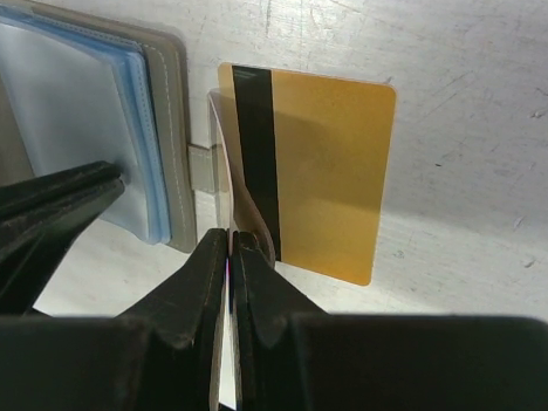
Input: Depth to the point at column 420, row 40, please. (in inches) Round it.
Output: 4 inches.
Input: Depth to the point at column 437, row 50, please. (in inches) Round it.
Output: 4 inches.
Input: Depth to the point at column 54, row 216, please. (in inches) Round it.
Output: 6 inches.
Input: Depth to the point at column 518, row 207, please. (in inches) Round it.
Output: 5 inches.
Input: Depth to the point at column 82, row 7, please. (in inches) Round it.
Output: 6 inches.
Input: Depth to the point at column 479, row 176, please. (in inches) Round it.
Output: 5 inches.
